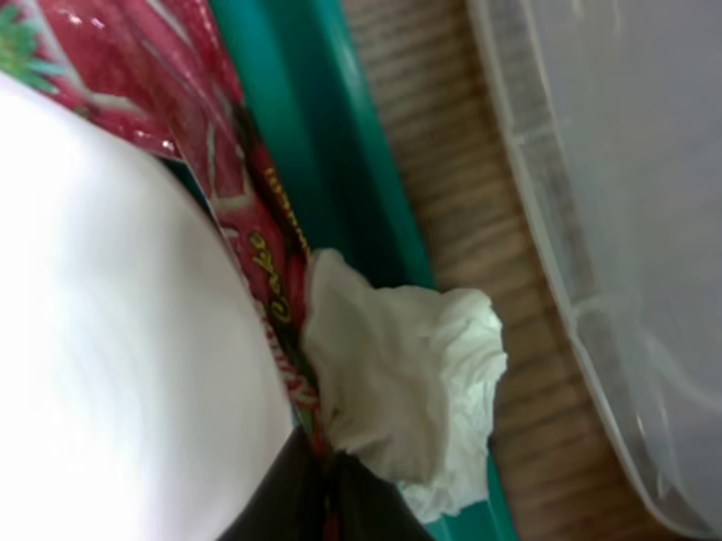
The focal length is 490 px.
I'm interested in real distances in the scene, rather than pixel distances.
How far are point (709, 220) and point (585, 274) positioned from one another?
0.105ft

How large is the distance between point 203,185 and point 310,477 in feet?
0.208

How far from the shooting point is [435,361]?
9.4 cm

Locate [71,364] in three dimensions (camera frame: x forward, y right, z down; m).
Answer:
(0.120, -0.075, 0.024)

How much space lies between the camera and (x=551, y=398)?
140 mm

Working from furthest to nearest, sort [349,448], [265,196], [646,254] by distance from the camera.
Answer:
[646,254]
[265,196]
[349,448]

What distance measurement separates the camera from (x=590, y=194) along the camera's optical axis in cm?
12.4

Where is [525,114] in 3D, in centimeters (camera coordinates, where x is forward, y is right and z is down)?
(11.8, 3.9, -3.7)

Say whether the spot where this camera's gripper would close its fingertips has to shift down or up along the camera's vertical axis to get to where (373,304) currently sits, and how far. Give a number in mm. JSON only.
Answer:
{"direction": "up", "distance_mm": 28}

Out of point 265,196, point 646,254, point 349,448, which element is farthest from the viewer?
point 646,254

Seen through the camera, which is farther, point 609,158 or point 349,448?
point 609,158

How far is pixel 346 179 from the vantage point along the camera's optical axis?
0.116 meters

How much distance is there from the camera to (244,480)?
0.130 meters

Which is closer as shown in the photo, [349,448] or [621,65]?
[349,448]

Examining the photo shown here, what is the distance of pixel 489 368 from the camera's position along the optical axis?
0.323 ft

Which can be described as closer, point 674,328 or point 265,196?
point 265,196

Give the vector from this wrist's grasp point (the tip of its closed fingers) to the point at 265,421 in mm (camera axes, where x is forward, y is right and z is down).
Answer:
(32, -18, 5)

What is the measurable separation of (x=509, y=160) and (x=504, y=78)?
0.019 meters

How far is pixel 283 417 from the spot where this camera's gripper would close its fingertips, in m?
0.035

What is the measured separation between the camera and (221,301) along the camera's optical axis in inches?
4.70

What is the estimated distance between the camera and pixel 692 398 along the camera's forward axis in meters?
0.137

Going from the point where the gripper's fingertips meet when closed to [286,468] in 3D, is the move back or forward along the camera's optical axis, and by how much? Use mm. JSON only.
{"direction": "back", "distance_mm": 23}

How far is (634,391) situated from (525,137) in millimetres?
75

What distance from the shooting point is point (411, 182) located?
0.122m

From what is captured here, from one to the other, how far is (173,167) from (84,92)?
0.024 metres

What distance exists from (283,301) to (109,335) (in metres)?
0.051

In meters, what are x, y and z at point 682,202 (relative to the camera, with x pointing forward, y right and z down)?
(0.125, 0.079, -0.017)
